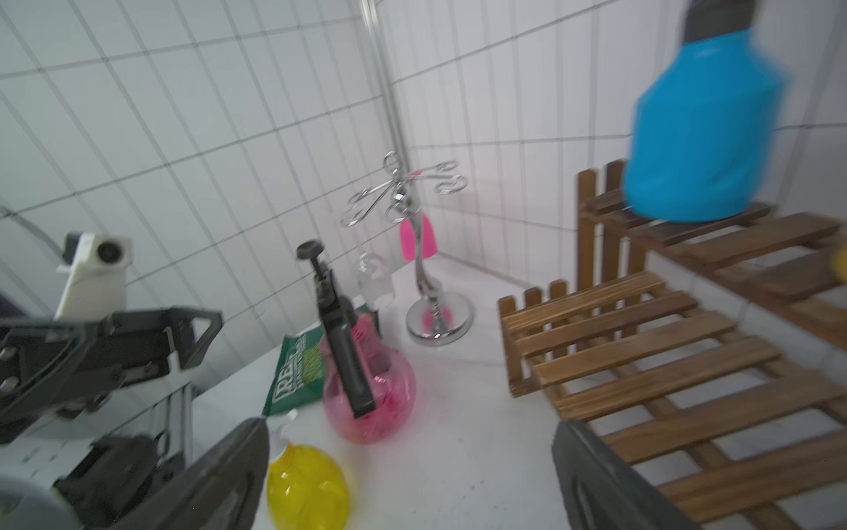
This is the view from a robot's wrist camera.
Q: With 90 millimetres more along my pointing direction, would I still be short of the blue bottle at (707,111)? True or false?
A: true
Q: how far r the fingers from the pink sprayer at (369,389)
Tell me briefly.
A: Approximately 263 millimetres.
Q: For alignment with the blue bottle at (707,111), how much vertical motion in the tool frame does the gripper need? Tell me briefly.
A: Looks like 86 millimetres up.
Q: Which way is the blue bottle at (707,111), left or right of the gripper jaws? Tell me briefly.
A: Right, judging by the image.
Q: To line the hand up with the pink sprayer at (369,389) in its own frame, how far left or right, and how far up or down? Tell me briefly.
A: You'd move 51 millimetres left and 182 millimetres down.
